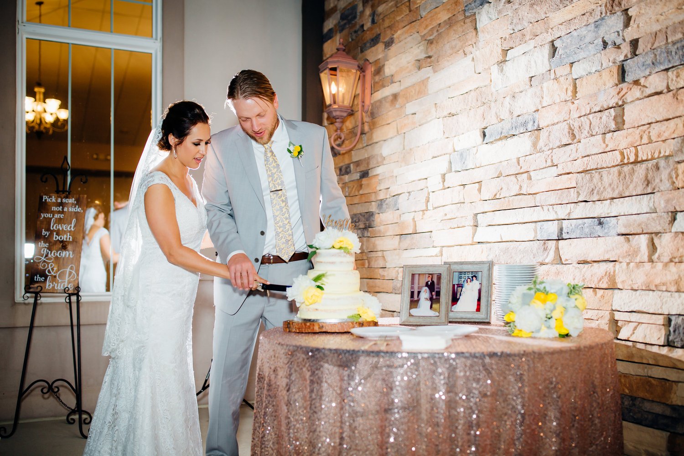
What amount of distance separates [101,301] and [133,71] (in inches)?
70.5

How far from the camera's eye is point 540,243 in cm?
241

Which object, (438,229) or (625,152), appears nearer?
(625,152)

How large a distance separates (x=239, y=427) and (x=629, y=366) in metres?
2.50

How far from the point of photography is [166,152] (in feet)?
8.57

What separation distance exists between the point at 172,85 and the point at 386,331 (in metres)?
3.33

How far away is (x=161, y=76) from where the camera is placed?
14.2 feet

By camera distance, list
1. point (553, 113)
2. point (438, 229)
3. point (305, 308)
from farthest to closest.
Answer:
1. point (438, 229)
2. point (553, 113)
3. point (305, 308)

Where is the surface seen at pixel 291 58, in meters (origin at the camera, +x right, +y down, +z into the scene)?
(-0.42, -1.40, 4.63)

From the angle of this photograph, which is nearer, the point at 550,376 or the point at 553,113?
the point at 550,376

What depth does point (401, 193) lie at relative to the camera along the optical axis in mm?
3436

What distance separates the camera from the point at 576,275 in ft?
7.37

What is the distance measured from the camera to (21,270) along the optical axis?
3.98m

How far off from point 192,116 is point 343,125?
184 cm

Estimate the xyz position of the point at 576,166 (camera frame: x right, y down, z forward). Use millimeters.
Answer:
(933, -246, 2234)

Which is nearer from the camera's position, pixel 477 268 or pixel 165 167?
pixel 477 268

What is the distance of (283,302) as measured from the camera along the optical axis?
8.26 ft

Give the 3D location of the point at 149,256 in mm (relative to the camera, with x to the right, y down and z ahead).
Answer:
(-824, 122, 2402)

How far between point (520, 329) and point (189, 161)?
5.29ft

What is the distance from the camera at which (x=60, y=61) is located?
4.18 metres

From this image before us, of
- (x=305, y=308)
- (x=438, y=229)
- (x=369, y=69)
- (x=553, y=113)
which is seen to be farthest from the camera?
(x=369, y=69)

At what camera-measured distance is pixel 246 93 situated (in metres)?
2.44

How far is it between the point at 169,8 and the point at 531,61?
3020 mm
